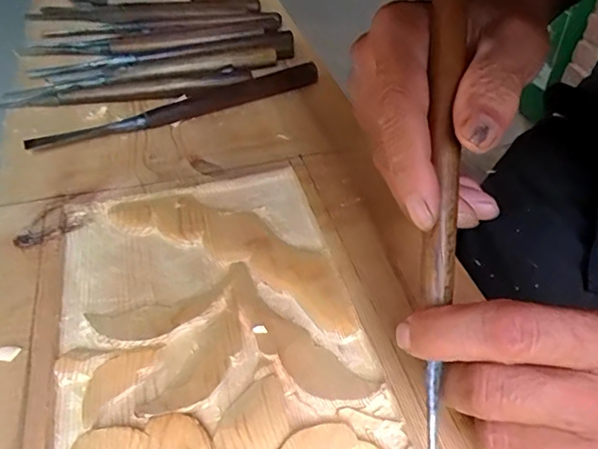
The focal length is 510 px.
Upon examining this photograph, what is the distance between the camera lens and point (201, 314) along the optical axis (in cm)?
30.1

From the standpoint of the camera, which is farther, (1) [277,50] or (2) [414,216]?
(1) [277,50]

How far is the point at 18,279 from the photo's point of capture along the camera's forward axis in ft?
1.031

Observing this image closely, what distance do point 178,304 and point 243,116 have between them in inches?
8.12

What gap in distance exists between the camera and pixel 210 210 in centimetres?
36.8

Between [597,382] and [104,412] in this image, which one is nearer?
[597,382]

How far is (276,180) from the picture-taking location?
396 mm

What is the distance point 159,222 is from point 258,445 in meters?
0.173

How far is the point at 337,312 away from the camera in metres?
0.300

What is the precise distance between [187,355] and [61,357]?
0.222ft

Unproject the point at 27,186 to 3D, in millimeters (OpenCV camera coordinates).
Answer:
(-200, -28, 379)

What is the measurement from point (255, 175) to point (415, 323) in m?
0.223

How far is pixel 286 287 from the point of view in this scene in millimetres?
317

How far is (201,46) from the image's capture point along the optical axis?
20.83 inches

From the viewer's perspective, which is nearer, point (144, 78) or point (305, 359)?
point (305, 359)

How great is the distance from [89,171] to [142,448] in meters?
0.230

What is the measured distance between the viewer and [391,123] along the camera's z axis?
0.700ft

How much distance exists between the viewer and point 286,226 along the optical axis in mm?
361

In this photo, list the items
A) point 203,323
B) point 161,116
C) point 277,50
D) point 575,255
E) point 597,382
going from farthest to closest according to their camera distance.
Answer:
point 277,50, point 161,116, point 575,255, point 203,323, point 597,382

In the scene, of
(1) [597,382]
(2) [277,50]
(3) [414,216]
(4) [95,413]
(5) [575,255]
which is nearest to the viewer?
(1) [597,382]

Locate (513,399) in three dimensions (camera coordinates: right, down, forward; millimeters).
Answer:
(77, 63, 185)

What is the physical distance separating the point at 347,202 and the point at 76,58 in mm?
357

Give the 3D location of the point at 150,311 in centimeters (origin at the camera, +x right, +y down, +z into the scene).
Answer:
(-8.8, 5.2, 30.5)
